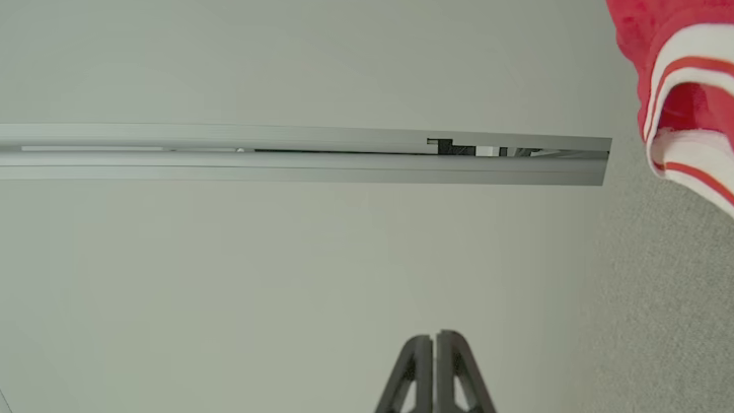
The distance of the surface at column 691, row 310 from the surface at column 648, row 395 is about 63 mm.
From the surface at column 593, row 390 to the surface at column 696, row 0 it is 271 mm.
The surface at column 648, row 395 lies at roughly 244 mm from the camera.
